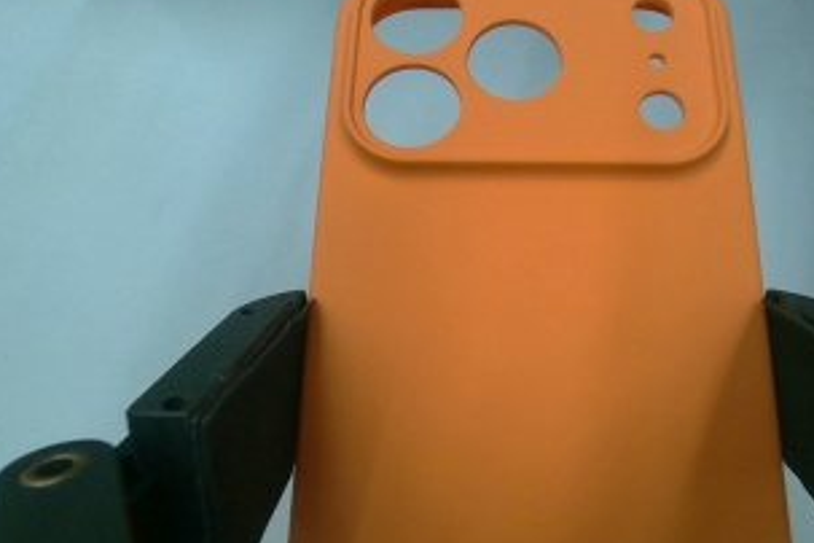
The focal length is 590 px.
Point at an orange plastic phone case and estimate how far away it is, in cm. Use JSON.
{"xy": [538, 469], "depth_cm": 8.0}
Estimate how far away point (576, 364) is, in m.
0.084
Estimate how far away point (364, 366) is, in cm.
8.5
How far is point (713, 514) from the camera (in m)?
0.078
